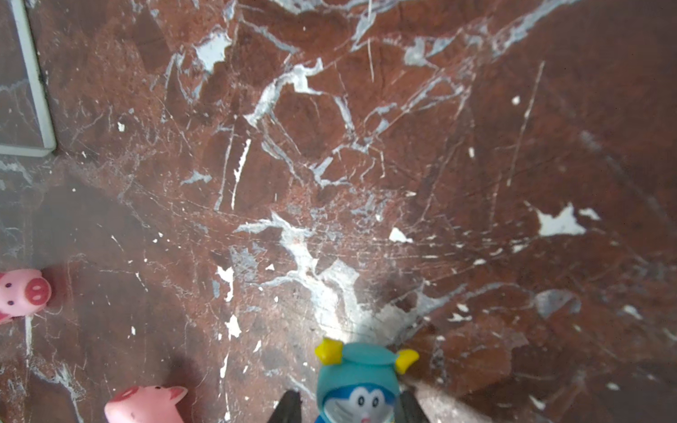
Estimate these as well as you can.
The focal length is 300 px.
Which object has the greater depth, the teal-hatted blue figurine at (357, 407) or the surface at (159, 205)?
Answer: surface at (159, 205)
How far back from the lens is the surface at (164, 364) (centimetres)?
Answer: 17.4
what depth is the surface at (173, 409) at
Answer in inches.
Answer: 6.2
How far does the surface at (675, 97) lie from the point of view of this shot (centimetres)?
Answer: 8.0
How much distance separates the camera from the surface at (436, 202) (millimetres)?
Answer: 106
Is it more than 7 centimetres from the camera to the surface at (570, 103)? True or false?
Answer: True.
